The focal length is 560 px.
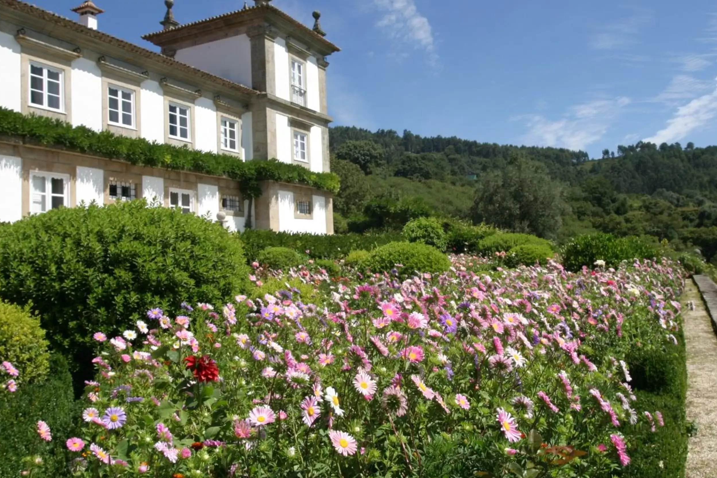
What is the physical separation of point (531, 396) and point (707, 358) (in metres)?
4.68

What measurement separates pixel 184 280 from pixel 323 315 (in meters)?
1.94

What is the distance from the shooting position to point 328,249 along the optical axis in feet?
49.6

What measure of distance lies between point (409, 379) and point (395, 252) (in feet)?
24.5

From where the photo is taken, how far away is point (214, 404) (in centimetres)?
197

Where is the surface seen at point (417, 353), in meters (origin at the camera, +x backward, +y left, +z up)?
(-2.07, -0.22, -0.43)

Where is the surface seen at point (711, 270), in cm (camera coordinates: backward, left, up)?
(-1661, -1073, -95)

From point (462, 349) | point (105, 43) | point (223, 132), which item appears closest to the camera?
point (462, 349)

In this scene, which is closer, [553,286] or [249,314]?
[249,314]

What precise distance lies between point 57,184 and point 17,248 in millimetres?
10516

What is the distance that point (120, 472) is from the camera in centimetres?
175

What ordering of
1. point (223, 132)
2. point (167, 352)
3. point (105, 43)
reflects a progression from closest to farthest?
point (167, 352) → point (105, 43) → point (223, 132)

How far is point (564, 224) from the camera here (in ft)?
122

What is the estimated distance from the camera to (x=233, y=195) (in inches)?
773

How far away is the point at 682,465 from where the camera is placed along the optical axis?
9.28 ft

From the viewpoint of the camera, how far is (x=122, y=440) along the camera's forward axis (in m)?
1.80

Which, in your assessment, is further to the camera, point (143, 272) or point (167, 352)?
point (143, 272)

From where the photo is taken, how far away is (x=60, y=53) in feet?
45.4

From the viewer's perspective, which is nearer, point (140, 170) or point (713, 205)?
point (140, 170)

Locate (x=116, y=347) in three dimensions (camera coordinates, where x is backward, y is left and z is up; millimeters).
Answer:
(-2992, 1279, -571)

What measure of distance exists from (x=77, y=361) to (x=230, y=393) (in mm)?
2848

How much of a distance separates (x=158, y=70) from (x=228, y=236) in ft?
43.9

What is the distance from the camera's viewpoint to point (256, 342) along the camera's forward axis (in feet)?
9.17
